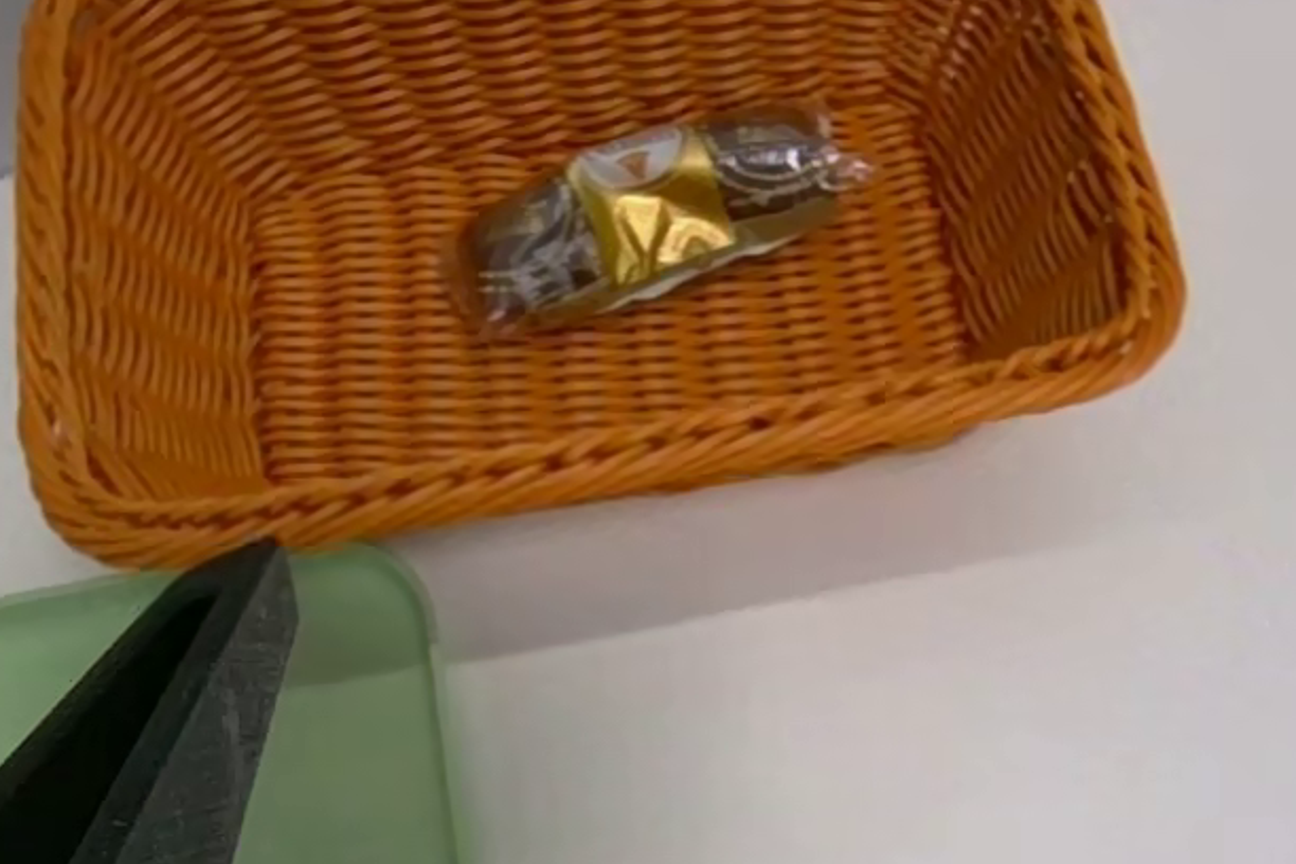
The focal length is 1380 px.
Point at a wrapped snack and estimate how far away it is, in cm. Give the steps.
Position in the image: (653, 217)
Edges: (469, 274), (843, 150)
Span in pixels = √((843 − 469)² + (274 − 150)²) = 394 px
Real span ≈ 12.0 cm
Distance from the camera = focal length × real span ÷ span in pixels = 1380 × 12.0 ÷ 394 = 42.0 cm
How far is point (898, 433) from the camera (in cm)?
34.3
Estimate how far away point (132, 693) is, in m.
0.10
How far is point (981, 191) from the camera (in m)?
0.43
